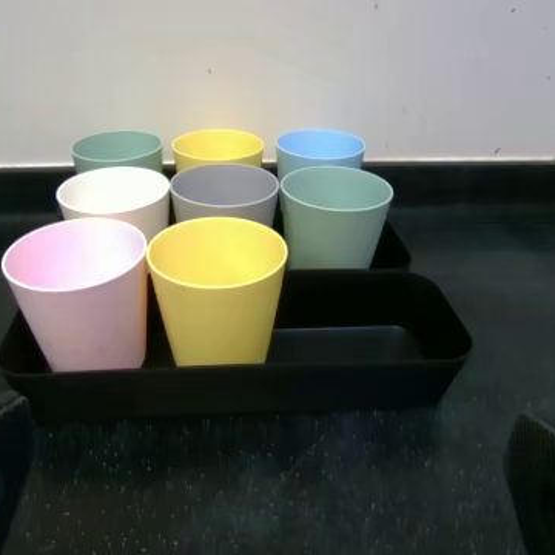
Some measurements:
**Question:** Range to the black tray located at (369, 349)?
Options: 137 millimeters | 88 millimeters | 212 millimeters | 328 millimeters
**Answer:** 328 millimeters

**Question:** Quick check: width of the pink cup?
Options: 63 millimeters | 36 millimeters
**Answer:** 63 millimeters

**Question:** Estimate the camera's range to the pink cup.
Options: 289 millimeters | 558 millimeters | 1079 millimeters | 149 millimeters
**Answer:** 289 millimeters

